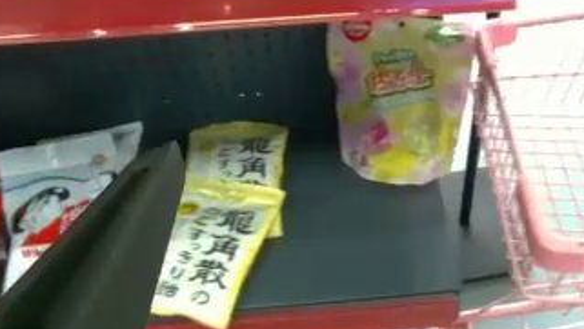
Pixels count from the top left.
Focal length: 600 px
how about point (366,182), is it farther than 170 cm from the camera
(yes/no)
No.
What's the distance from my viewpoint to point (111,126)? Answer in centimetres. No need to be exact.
86 cm.
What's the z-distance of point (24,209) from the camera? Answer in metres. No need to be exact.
0.74 m.
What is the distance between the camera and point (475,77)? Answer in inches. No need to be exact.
27 in.
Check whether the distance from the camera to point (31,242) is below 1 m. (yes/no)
Yes.
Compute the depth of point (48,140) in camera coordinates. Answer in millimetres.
806 mm.
